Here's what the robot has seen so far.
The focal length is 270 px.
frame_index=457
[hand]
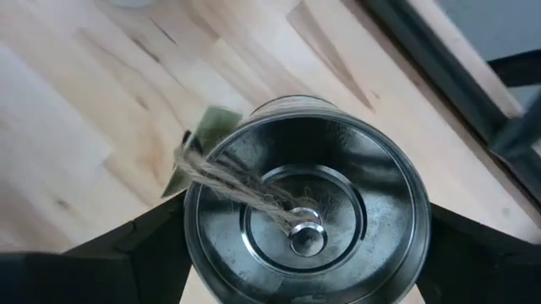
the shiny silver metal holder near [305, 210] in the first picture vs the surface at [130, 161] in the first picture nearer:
shiny silver metal holder near [305, 210] in the first picture
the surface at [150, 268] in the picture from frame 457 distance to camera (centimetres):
6.7
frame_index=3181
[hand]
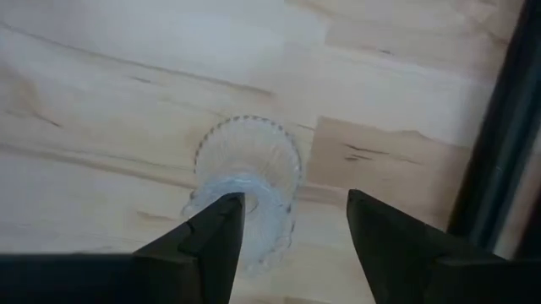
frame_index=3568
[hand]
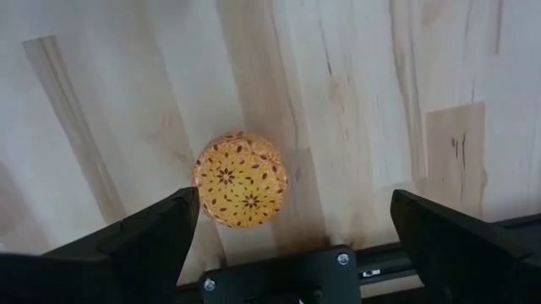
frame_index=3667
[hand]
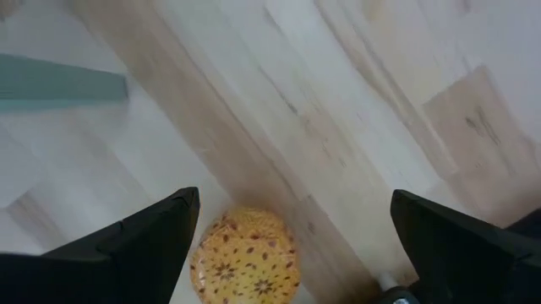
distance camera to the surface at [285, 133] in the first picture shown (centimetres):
8.1
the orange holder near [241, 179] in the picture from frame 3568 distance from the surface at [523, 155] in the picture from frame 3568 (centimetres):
22.9
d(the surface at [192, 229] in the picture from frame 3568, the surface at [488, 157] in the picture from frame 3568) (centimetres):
23.9
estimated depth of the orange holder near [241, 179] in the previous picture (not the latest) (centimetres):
17.3
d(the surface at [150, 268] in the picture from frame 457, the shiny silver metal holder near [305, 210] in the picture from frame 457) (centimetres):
4.5
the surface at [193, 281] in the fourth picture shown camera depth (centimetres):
15.6
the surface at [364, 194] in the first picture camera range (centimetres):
8.4
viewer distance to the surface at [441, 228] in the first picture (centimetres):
7.6
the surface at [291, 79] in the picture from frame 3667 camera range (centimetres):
17.1
